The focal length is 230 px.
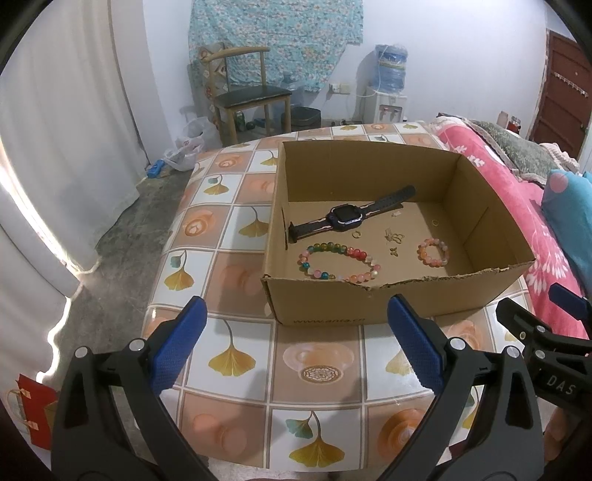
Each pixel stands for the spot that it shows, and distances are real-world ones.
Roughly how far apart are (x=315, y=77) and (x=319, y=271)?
5.662 feet

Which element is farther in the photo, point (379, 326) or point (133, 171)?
point (133, 171)

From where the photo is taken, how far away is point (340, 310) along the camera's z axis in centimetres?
19.6

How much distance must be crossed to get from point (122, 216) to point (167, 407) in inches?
51.88

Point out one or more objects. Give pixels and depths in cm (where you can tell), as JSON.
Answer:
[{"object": "open brown cardboard box", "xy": [410, 288], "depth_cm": 16.2}, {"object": "ginkgo-leaf patterned tabletop", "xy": [236, 355], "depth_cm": 21.8}, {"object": "multicoloured beaded bracelet", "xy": [339, 261]}, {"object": "dark purple-faced wristwatch", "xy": [347, 218], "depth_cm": 32.4}, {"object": "smaller pink-orange beaded bracelet", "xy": [433, 252]}, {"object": "thin gold ring", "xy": [356, 234]}]

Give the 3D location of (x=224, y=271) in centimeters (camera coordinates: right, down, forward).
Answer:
(-9.8, 4.8, 29.1)

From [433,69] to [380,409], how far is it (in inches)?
85.22

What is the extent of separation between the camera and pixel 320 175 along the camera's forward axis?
1.106 feet

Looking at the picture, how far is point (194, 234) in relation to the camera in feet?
1.100

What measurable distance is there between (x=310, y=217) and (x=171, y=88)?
5.052ft

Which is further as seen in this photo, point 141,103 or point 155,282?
point 141,103

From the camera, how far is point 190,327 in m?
0.090

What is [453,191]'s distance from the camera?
32.0 cm

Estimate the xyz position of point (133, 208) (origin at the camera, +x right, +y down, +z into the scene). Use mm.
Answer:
(-993, -161, 1104)

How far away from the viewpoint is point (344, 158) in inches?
12.36

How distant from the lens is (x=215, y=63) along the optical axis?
1.186 meters

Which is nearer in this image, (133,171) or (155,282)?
(155,282)

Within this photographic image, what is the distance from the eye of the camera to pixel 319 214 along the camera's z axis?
1.162ft
